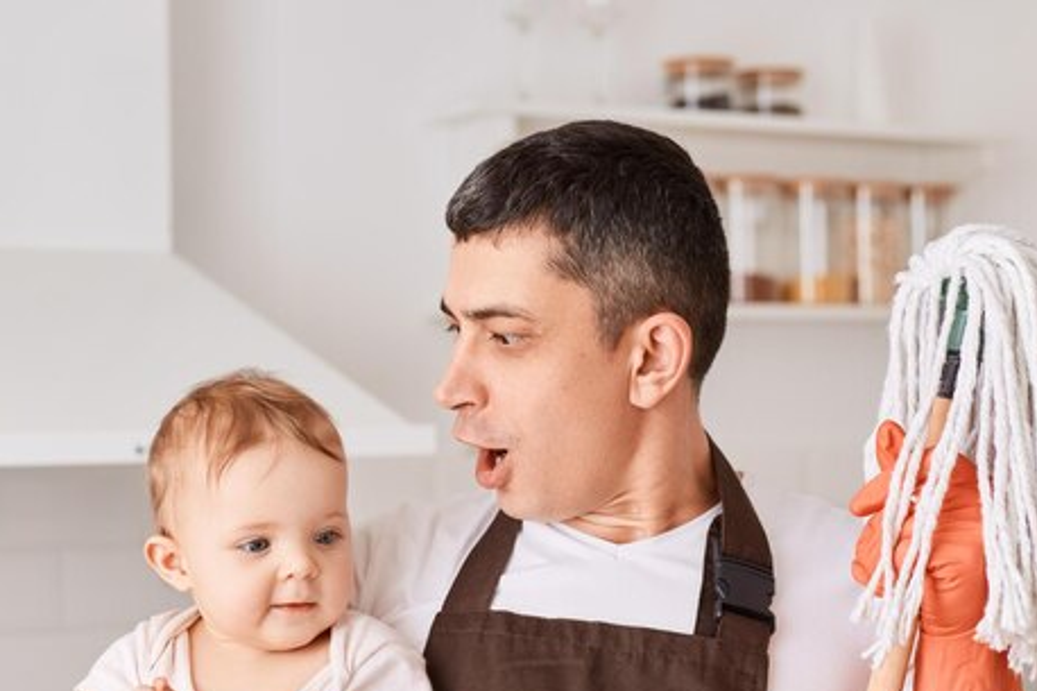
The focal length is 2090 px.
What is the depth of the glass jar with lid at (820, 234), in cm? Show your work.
Edges: (824, 182), (823, 304)
Actual size ≈ 23.1 cm
Apparent size = sqrt((824 - 823)^2 + (304 - 182)^2) = 122 px
Distance from the camera = focal length * actual size / apparent size = 2090 * 23.1 / 122 = 395.7 cm
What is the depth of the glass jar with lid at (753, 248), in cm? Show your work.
Edges: (749, 177), (772, 303)
Actual size ≈ 23.7 cm
Apparent size = sqrt((772 - 749)^2 + (303 - 177)^2) = 128 px
Distance from the camera = focal length * actual size / apparent size = 2090 * 23.7 / 128 = 387.0 cm
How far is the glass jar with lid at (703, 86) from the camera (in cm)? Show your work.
Edges: (663, 79), (736, 79)
Actual size ≈ 13.4 cm
Apparent size = 736 - 663 = 73 px
Distance from the camera = focal length * actual size / apparent size = 2090 * 13.4 / 73 = 383.6 cm
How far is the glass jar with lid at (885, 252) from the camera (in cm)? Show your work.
Edges: (881, 184), (881, 305)
Actual size ≈ 23.0 cm
Apparent size = 305 - 184 = 121 px
Distance from the camera = focal length * actual size / apparent size = 2090 * 23.0 / 121 = 397.3 cm
